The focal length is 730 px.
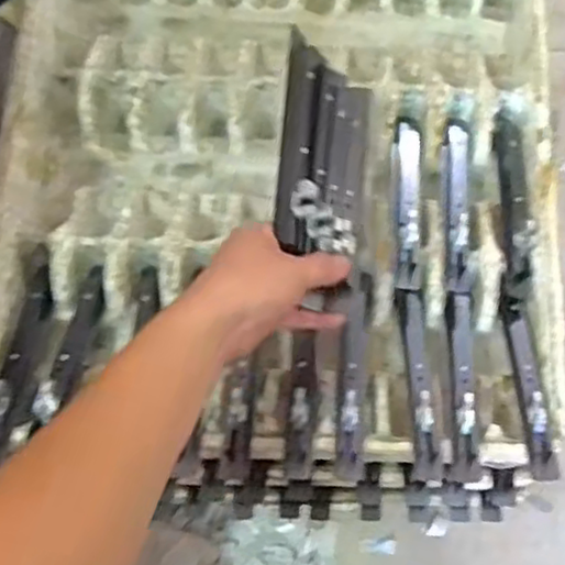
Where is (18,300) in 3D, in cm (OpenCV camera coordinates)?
(-22.5, 1.8, 66.3)

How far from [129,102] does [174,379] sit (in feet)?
1.21

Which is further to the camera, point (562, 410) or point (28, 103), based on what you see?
point (28, 103)

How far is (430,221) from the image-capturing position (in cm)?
65.7

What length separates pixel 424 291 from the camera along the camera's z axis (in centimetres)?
63.5

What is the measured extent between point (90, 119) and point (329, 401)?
1.134 ft

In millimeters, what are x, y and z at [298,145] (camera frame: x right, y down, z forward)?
(14, -103, 572)

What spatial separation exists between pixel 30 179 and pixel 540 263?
462mm

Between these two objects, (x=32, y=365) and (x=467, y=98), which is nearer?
(x=32, y=365)

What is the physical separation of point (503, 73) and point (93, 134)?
40.4 cm

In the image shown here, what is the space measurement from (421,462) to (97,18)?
0.57 metres

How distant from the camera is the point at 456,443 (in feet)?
1.84

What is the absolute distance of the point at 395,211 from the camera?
0.66 metres

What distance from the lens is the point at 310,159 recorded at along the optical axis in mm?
574

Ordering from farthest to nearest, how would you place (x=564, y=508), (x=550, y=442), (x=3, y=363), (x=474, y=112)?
(x=564, y=508)
(x=474, y=112)
(x=3, y=363)
(x=550, y=442)

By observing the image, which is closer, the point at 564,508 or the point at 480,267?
the point at 480,267

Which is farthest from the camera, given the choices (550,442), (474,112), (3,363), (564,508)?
(564,508)

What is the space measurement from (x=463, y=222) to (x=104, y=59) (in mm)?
382

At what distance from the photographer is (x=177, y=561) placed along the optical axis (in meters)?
0.93

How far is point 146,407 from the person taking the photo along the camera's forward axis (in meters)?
0.41

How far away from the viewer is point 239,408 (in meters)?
0.58

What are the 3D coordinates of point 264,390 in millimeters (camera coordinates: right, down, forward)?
(-15, 94, 626)

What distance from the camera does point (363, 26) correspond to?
0.78 m
